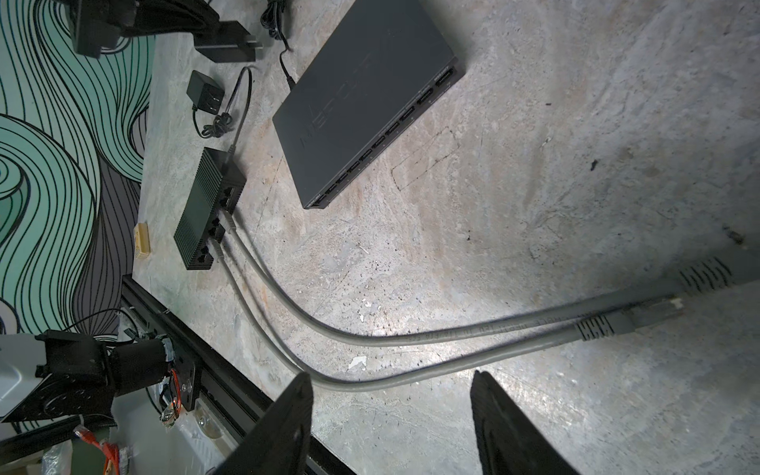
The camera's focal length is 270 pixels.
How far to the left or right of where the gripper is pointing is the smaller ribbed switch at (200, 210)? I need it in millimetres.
It's 238 millimetres left.

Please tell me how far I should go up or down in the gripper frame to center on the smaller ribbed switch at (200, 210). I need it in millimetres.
Move the gripper 41 millimetres down.

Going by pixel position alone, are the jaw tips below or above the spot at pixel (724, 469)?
The jaw tips appear above the spot at pixel (724, 469) in the photo.

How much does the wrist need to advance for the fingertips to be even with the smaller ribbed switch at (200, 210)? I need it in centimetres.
25.6 centimetres forward.

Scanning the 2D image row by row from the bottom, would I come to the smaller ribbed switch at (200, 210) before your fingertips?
No.

